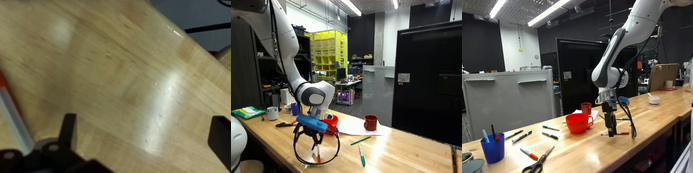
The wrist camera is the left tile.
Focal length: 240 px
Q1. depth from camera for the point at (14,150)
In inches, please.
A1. 4.1 inches

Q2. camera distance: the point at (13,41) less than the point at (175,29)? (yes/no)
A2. yes

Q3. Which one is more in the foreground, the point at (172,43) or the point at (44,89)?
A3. the point at (44,89)

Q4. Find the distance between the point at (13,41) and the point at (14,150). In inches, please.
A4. 2.9 inches

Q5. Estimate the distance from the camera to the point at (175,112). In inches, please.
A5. 8.1 inches

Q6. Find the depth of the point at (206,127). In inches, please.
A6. 8.8 inches

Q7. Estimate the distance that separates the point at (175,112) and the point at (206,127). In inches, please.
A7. 1.5 inches

